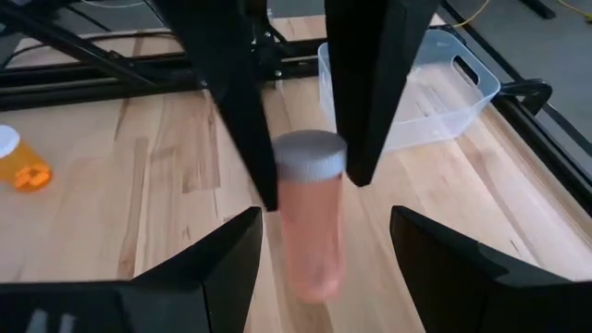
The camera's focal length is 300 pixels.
<question>Alignment to the bottle at 311,152, two components please: lateral and vertical. Answer in inches.</question>
<answer>Translate 0.3 inches to the left and 1.0 inches up.</answer>
<question>Looking at the image, does the white cap at 9,134 sit to the right of the end effector? Answer yes or no.</question>
<answer>no</answer>
<question>Along the approach direction, how far is the white cap at 9,134 past the fingertips? Answer in inches.</question>
<answer>The white cap at 9,134 is 7.5 inches ahead.</answer>
